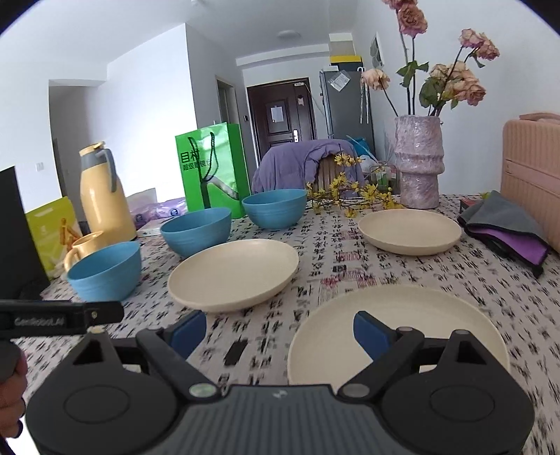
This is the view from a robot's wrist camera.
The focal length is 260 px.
- Distance of point (294, 174) from camera < 3 m? Yes or no?
= yes
- Point (294, 174) is how far from point (356, 79), in meters? No need to be exact. Number only.
= 2.2
- Can you tell if point (384, 131) is more than 1 m away from the camera? Yes or no?
= yes
- Work out which of point (356, 79) and point (259, 93) is closer to the camera.
= point (356, 79)
- I want to know how far point (104, 118) is from the camera. In meters, please. No need to be exact. Number only.
= 2.6
- How far is point (484, 326) from where the picture was taken, in meters? No need to be exact. Number only.
= 0.2
